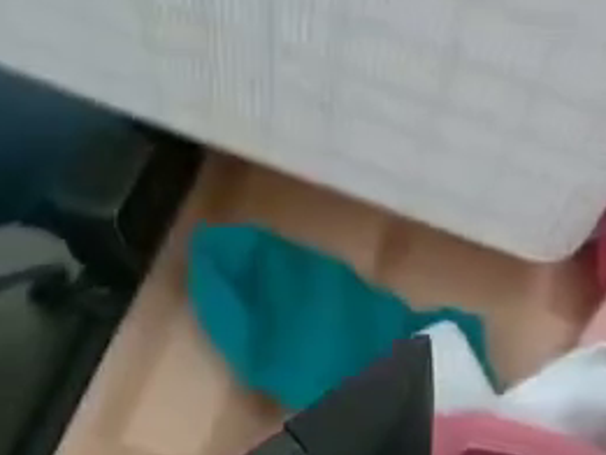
**How far back from the lens is the point at (182, 295)? Roughly is fine.**
14 inches

**How far back from the lens is the point at (530, 96)? Roughly is fine.**
10 inches

**How far back from the lens is the point at (583, 179)? Roughly is fine.**
11 inches

**How far back from the lens is the point at (412, 94)? Roughly is fine.**
11 inches

